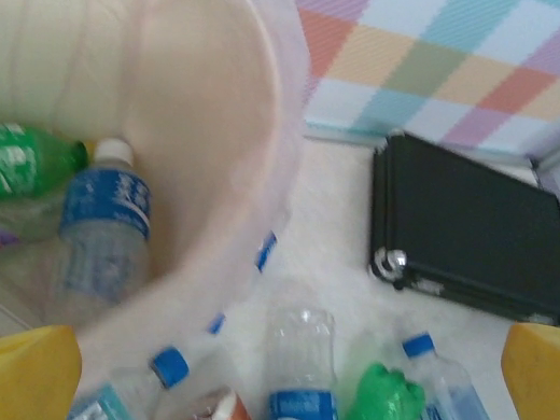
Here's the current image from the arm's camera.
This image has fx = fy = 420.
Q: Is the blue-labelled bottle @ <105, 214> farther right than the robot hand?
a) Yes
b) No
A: b) No
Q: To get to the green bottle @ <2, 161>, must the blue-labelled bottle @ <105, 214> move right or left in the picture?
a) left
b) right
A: a) left
